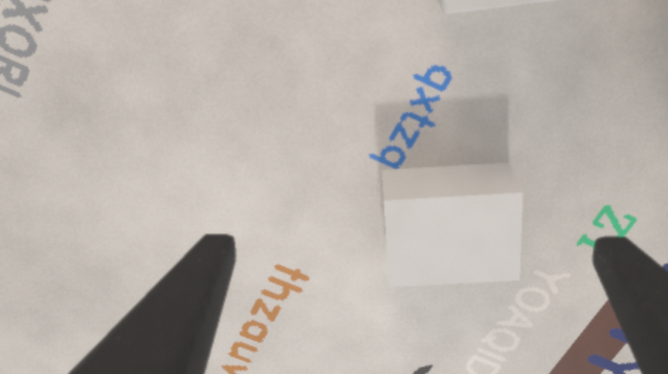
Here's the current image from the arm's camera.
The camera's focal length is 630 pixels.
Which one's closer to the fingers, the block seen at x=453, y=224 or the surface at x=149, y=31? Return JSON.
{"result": "block seen at x=453, y=224"}
